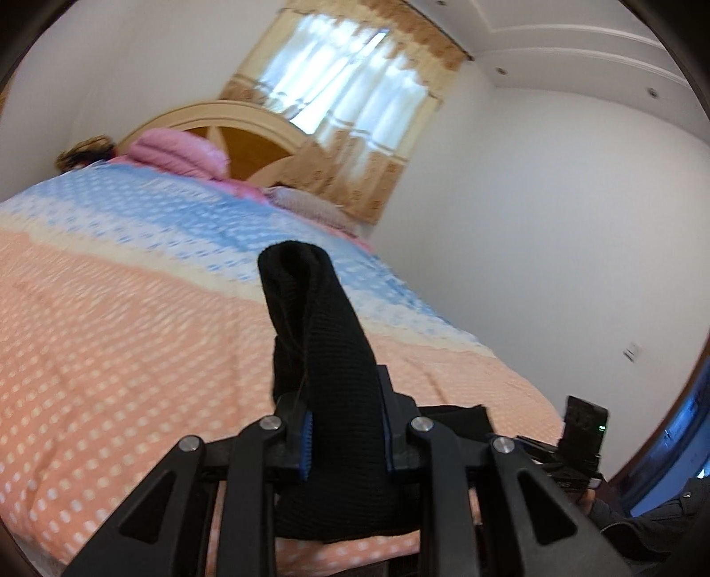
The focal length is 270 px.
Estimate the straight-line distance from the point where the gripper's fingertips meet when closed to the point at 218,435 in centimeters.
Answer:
18.5

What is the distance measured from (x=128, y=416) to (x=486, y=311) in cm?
186.5

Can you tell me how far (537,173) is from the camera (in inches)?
54.99

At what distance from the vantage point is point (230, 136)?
1416mm

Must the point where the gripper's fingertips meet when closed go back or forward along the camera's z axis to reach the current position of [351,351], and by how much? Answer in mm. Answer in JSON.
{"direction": "back", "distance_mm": 30}

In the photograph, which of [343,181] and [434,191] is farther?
[434,191]

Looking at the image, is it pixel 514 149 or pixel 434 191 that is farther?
pixel 434 191

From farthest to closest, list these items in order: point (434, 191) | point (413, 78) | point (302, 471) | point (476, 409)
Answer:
point (434, 191)
point (413, 78)
point (476, 409)
point (302, 471)

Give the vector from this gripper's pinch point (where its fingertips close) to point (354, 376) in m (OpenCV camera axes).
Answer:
(0.003, -0.009, -0.038)

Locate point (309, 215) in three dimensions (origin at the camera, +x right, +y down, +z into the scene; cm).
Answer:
(-22.3, -52.6, 157.5)

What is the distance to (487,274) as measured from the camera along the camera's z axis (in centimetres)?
169.0

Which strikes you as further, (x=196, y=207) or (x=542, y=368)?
(x=542, y=368)

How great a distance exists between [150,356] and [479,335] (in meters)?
1.81

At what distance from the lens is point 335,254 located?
3.556ft

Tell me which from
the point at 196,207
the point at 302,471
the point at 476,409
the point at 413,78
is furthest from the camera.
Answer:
the point at 413,78

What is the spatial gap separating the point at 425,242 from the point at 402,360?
193.4 centimetres

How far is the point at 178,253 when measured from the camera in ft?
1.53

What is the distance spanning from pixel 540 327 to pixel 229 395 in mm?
1620

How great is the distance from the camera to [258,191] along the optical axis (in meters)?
1.58

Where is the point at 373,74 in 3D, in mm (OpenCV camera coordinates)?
(196, -1659, 1451)

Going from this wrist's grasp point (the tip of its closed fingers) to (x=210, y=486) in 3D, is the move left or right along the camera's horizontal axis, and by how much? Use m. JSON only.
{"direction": "left", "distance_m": 0.041}

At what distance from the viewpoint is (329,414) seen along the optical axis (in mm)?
84

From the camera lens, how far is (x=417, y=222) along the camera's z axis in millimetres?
2314

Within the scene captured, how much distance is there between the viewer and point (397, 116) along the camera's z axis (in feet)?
5.62

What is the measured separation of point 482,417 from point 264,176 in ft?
5.96

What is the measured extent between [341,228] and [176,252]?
53.77 inches

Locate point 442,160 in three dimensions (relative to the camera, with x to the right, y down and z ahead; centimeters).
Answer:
(84.7, -126.8, 207.3)
